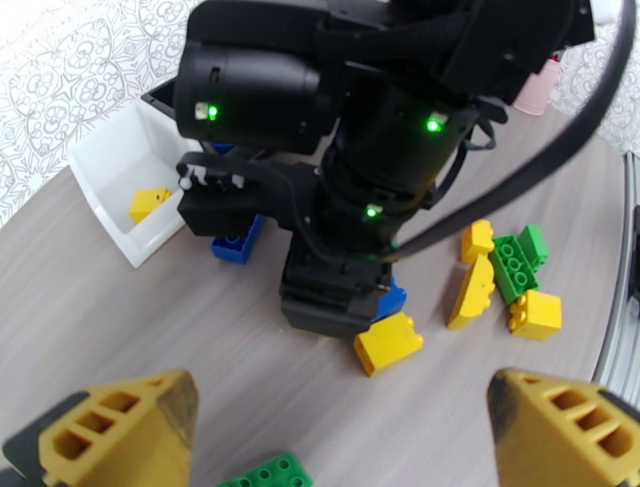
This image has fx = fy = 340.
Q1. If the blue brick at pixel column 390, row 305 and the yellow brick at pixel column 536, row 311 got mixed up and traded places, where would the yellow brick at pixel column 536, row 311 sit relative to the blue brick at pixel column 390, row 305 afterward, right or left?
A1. left

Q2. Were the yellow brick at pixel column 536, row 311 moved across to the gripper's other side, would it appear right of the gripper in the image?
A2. no

